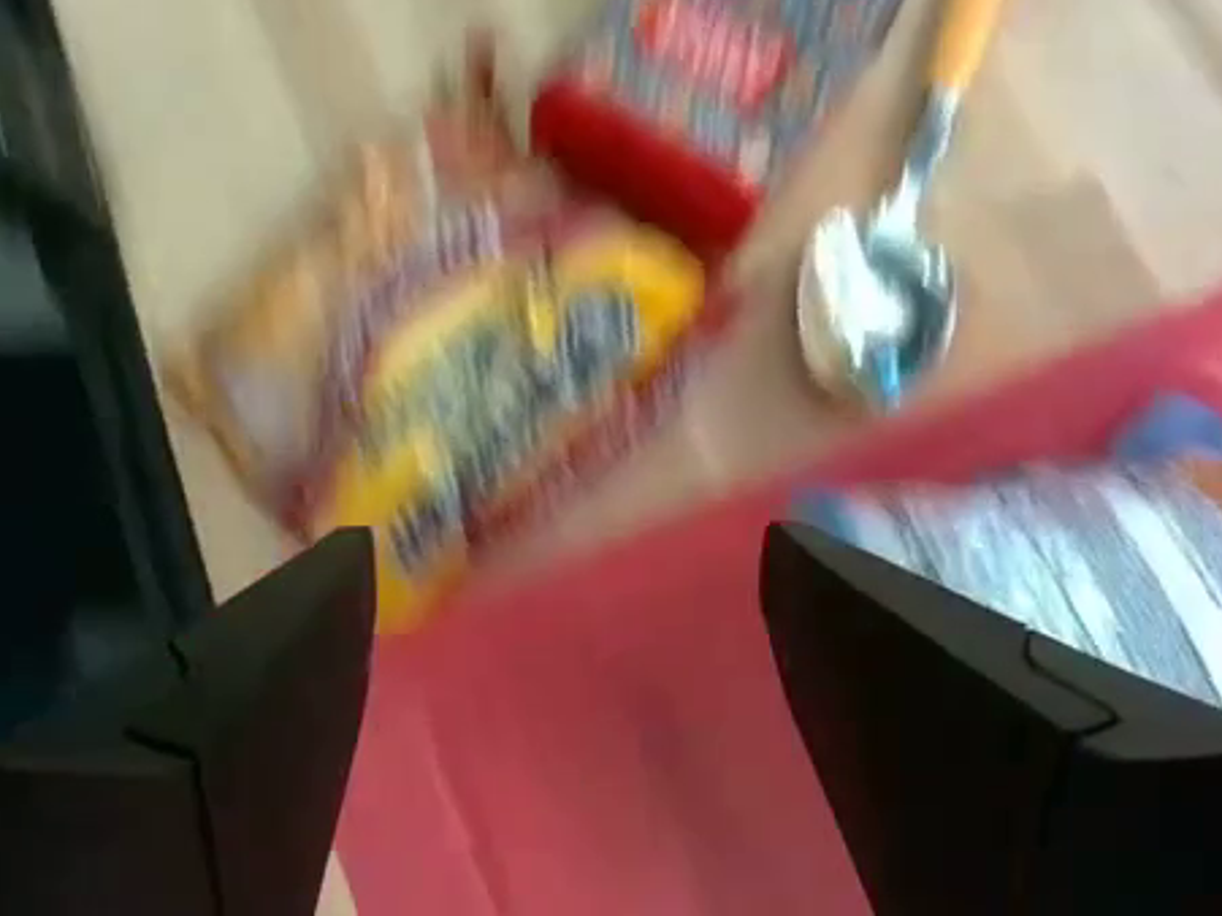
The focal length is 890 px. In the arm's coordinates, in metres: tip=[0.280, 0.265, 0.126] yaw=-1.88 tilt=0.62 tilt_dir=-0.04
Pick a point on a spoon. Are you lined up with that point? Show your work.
Spoon: pixel (879, 277)
Spot straight below the gripper: (639, 608)
Offset right in the picture ≈ 0.066 m
Offset up in the picture ≈ 0.084 m
Picture right, in the arm's axes = (cos(yaw), sin(yaw)) = (cos(-1.88), sin(-1.88)) = (-0.304, -0.953)
Picture up, in the arm's axes = (-sin(yaw), cos(yaw)) = (0.953, -0.304)
Move = offset right × picture right + offset up × picture up = 0.066 × (-0.304, -0.953) + 0.084 × (0.953, -0.304) = (0.060, -0.088) m
New position = tip + move = (0.280, 0.265) + (0.060, -0.088) = (0.340, 0.177) m
Distance to move = √(0.060² + (-0.088)²) = 0.107 m
Lined up (within 0.02 m)? 0.107 ≥ 0.02, so no
